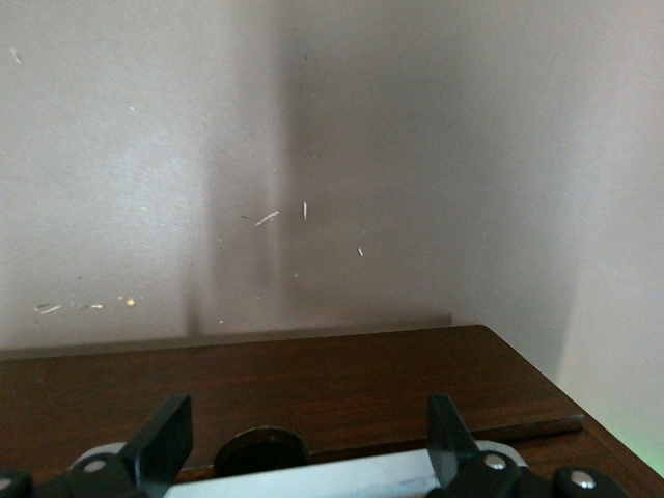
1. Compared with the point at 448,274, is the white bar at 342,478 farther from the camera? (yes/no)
no
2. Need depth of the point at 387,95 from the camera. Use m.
I'd estimate 0.238 meters.
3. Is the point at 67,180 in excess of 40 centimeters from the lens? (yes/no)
no
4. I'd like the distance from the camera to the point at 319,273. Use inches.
10.4 inches.
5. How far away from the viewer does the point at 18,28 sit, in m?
Its depth is about 0.195 meters.
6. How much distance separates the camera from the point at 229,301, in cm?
Its depth is about 25.7 centimeters.
